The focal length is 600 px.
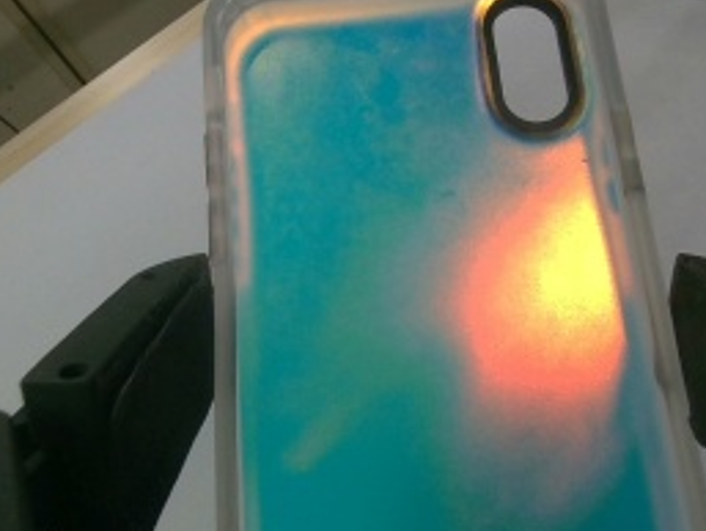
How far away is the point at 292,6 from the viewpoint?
9.9 cm

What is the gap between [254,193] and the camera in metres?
0.092

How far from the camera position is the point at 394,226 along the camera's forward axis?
8.9 centimetres

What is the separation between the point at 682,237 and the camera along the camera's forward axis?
0.601 ft

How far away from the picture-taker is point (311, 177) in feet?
0.304

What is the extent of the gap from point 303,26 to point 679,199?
0.492 ft

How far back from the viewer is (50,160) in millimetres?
356

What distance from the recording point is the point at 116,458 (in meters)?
0.069

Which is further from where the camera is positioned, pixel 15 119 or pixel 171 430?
pixel 15 119

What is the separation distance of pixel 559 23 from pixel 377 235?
47 millimetres

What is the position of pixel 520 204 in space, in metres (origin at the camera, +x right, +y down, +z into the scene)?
(0.025, -0.009, 0.089)

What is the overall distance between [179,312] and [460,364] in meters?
0.039

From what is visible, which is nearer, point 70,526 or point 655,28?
point 70,526

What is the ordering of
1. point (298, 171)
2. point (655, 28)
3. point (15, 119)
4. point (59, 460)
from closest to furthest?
point (59, 460) → point (298, 171) → point (655, 28) → point (15, 119)

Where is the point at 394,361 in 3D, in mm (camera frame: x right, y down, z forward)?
(6, 13, 84)

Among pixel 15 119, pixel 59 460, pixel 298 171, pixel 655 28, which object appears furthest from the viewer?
pixel 15 119

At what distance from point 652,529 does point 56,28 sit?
1.535 metres

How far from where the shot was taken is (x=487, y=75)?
0.095 metres

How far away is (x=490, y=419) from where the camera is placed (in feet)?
0.265

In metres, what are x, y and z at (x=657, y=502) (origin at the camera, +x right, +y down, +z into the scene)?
(0.040, 0.031, 0.076)

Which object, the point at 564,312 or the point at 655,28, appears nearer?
the point at 564,312

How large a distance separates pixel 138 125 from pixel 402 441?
0.314 meters
